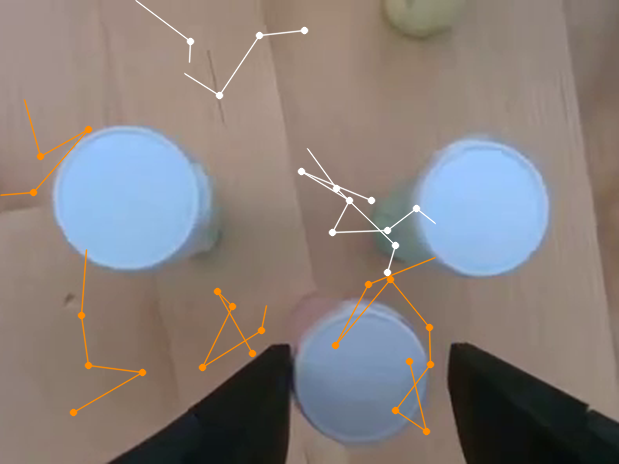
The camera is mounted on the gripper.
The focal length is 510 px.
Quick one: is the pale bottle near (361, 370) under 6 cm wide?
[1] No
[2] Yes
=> [2] Yes
